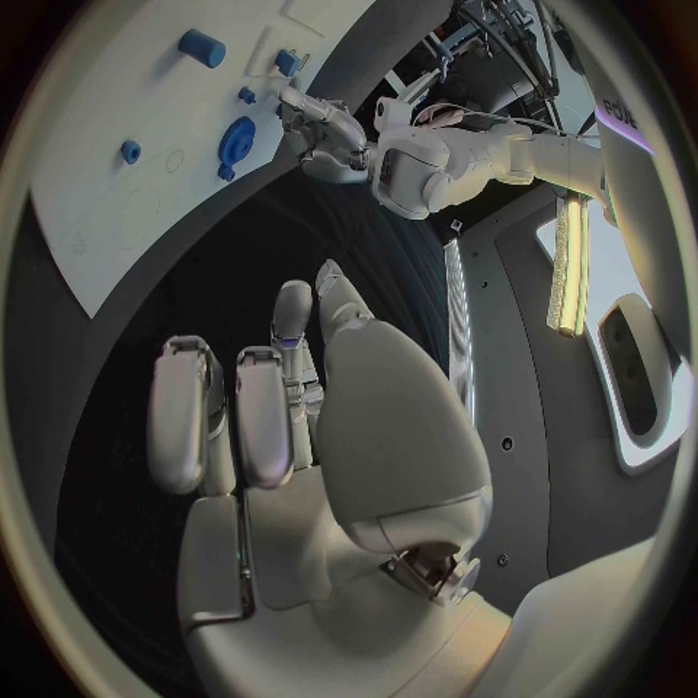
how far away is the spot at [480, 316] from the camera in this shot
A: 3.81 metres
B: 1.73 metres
B
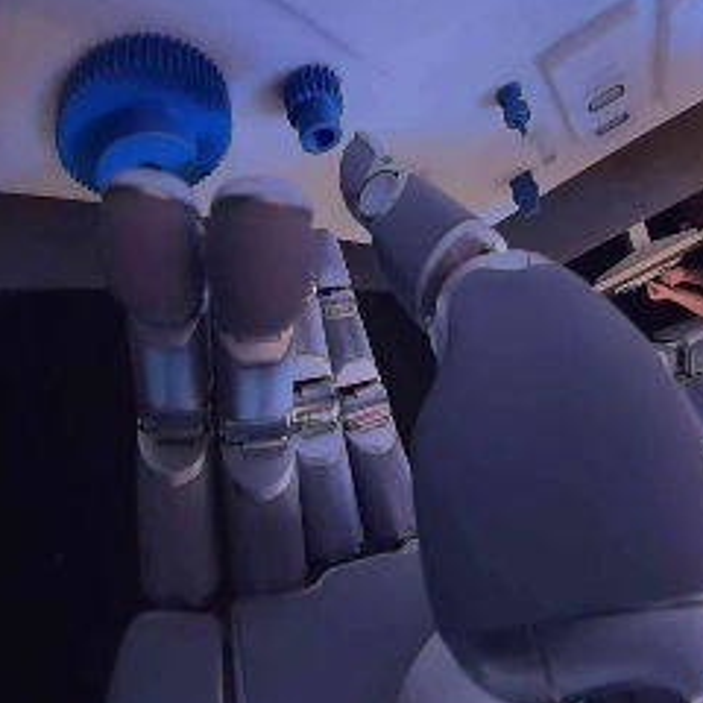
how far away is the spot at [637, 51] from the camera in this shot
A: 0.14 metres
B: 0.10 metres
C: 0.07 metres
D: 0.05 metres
A
